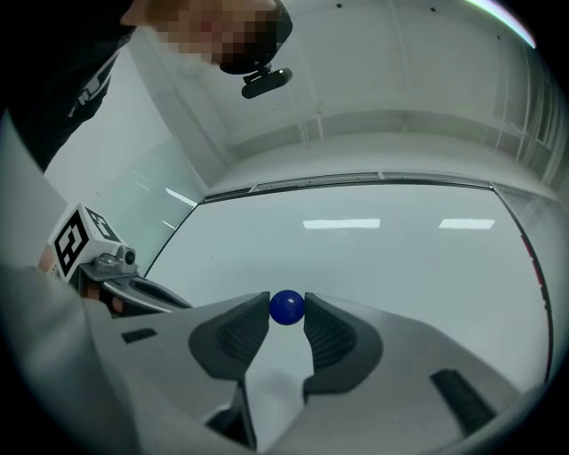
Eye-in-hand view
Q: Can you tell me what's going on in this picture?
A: A gripper holds a small dark blue ball in front of a large glossy white surface, while a person wearing a dark top and head-mounted gear is at the upper left and another device with a black-and-white marker cube is at the left.
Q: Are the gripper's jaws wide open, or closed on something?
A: Closed on something.
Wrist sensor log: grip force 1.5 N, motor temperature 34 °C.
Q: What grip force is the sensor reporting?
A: The sensor reports a grip force of 1.5 N.
Q: How far off is point (316, 283) from whoever took this picture?
A: 19.4 centimetres
Q: Which is the closer of the two, point (226, 200) or the spot near (286, 307)?
A: the spot near (286, 307)
Q: What distance is there between point (316, 283) and the spot near (383, 259)?
A: 11.0 centimetres
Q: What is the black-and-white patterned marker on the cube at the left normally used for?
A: It is normally used to help cameras track an object's position and orientation.
Q: Does point (319, 141) lie beyond 100 centimetres of the camera? Answer yes or no.
A: yes
